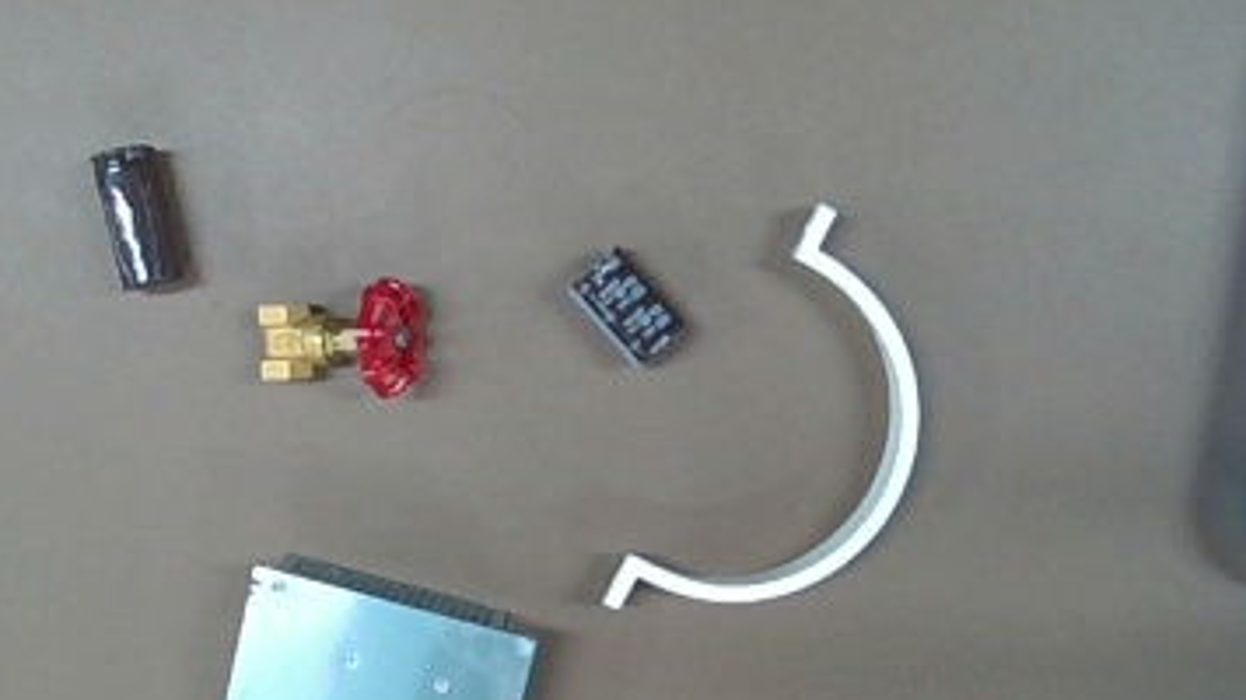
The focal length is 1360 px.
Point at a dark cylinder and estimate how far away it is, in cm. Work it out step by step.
Location: (138, 215)
Opposite edges: (128, 149), (161, 292)
Span in pixels = sqrt((161 - 128)**2 + (292 - 149)**2) = 147 px
Real span ~ 6.4 cm
Depth = focal length * real span / span in pixels = 1360 * 6.4 / 147 = 59.2 cm
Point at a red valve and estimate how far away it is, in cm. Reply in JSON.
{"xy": [372, 344], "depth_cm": 58.0}
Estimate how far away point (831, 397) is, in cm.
60.6
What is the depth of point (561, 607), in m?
0.631
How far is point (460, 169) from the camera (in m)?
0.609
